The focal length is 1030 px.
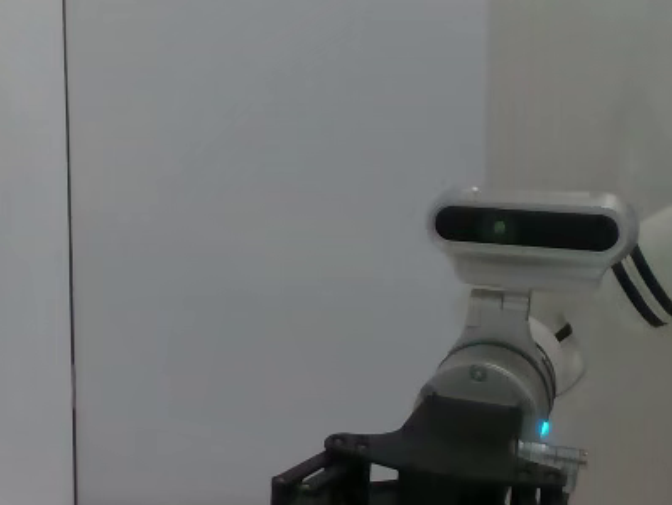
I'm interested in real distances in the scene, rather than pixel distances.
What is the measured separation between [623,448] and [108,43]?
1519 mm

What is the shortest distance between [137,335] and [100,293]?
5.3 centimetres

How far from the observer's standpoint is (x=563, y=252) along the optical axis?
47.4cm

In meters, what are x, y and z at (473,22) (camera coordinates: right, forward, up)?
(0.117, 0.905, 0.197)

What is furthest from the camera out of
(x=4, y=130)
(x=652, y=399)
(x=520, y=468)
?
(x=652, y=399)

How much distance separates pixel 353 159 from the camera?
915 millimetres

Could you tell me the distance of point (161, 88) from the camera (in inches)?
36.60

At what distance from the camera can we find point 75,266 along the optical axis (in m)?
0.943

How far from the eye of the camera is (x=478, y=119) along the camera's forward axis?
907 mm

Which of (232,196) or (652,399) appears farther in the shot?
(652,399)

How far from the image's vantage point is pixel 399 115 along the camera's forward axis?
91.1 centimetres

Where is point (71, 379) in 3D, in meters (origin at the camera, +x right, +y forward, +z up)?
(-0.248, 0.947, -0.119)

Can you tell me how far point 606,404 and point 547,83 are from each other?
74.8 cm

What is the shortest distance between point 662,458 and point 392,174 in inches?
55.47

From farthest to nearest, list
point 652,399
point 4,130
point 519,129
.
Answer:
point 652,399
point 519,129
point 4,130

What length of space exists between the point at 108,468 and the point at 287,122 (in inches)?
14.32

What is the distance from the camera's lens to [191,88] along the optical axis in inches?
36.50

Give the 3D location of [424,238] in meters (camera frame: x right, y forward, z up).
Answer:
(0.077, 0.913, 0.012)

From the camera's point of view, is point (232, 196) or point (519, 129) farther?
point (519, 129)

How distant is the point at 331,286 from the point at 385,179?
0.106 metres

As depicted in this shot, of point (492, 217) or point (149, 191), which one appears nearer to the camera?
point (492, 217)

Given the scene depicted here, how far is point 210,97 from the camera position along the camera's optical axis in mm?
926

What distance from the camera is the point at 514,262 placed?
0.489m
